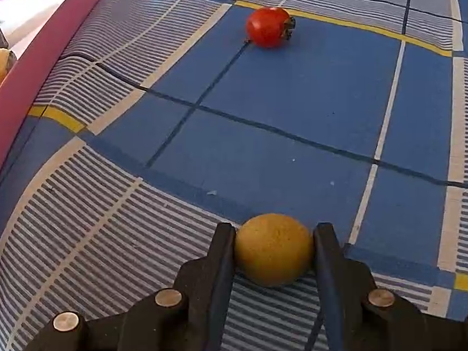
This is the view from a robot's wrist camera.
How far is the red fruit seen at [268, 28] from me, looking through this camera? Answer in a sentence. I'd estimate 198mm.
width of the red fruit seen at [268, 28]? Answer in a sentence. That'd be about 30mm.
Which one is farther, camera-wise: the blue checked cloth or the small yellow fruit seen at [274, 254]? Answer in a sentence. The blue checked cloth is more distant.
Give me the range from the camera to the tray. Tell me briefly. Approximately 146mm.
